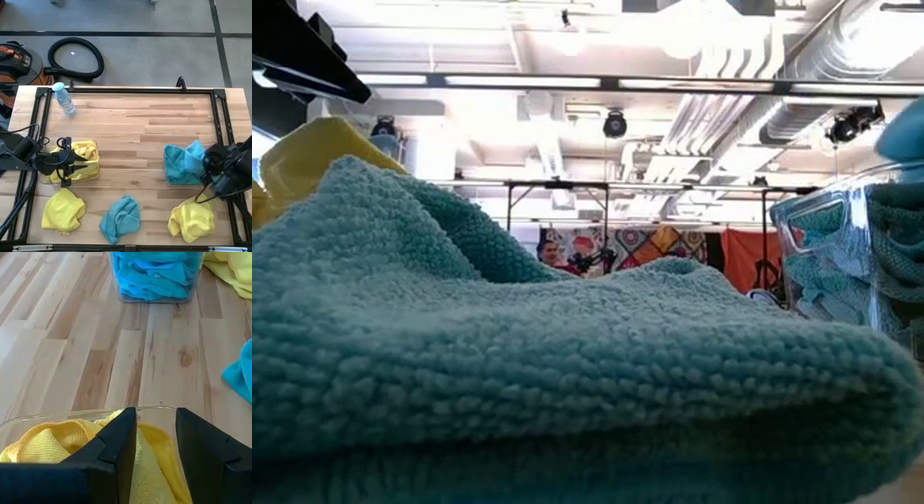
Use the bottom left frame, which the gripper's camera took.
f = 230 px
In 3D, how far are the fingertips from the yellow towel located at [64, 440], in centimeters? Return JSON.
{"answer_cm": 9.9}
